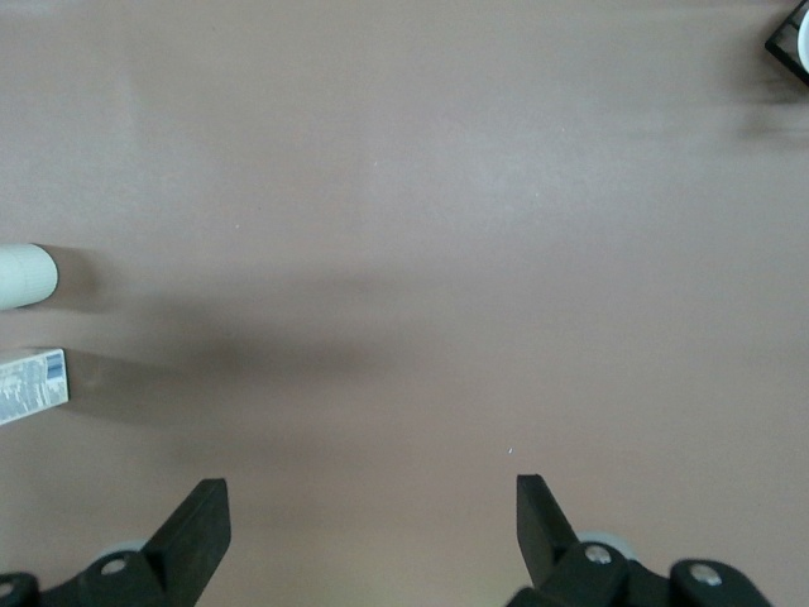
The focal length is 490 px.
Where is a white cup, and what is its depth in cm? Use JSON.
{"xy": [29, 275], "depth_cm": 57.9}
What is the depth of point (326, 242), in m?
0.60
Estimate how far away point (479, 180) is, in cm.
57.9
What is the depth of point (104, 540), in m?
0.70
